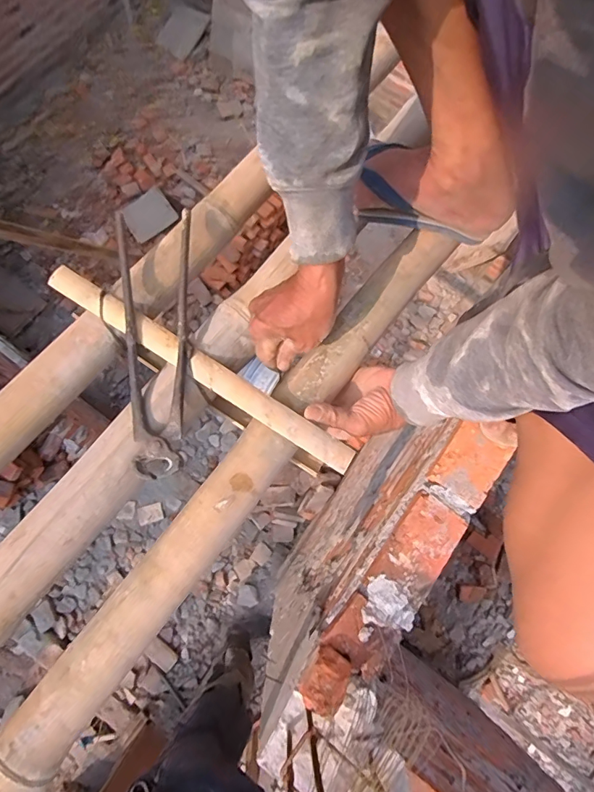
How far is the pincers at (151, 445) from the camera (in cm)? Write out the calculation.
Edges: (117, 211), (156, 478)
Real span ≈ 29.0 cm
Apparent span = sqrt((156 - 117)^2 + (478 - 211)^2) = 270 px
Focal length ≈ 450 px
Depth = focal length * real span / apparent span = 450 * 29.0 / 270 = 48.3 cm
